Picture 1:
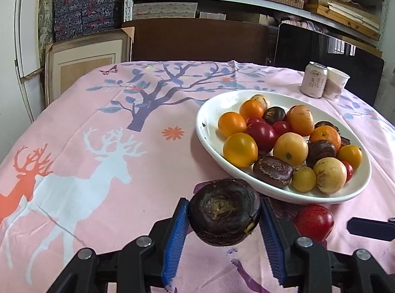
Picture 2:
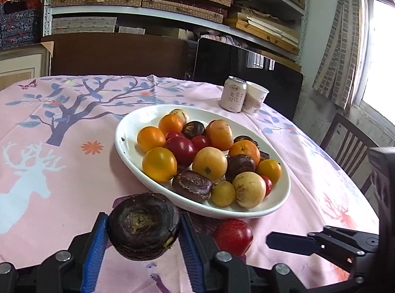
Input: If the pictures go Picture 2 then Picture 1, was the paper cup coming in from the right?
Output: no
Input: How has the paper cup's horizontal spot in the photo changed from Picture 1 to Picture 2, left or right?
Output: left
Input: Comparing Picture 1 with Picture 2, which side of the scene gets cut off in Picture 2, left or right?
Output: left
